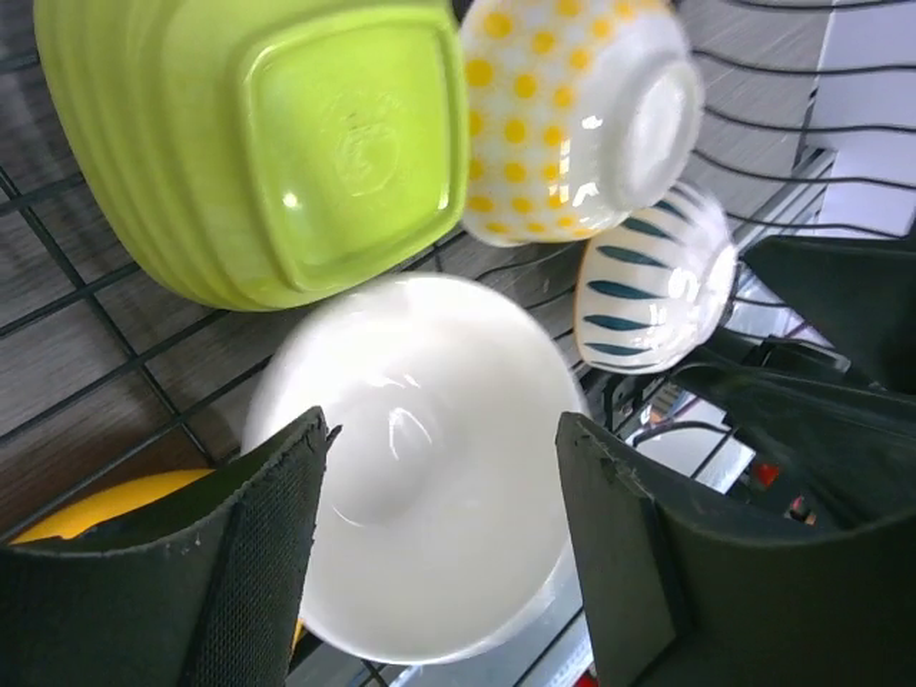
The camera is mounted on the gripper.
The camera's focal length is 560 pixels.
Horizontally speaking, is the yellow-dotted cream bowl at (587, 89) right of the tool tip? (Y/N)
Y
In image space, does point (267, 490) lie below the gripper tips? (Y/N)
Y
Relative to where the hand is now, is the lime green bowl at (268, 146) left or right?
left
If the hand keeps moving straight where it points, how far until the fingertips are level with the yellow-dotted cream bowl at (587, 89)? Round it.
10 centimeters
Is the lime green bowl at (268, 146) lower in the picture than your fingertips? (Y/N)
N
